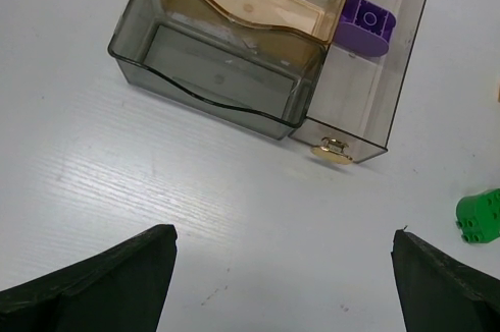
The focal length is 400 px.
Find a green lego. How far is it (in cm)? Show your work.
Position in the image: (483, 214)
Opposite edges: (477, 196), (490, 242)
Apparent size = sqrt((490 - 477)^2 + (242 - 196)^2) = 48 px
Real size ≈ 4.9 cm
Depth = focal length * real size / apparent size = 400 * 4.9 / 48 = 40.8 cm
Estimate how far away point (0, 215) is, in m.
0.325
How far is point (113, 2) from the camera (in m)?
0.367
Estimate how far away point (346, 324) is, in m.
0.387
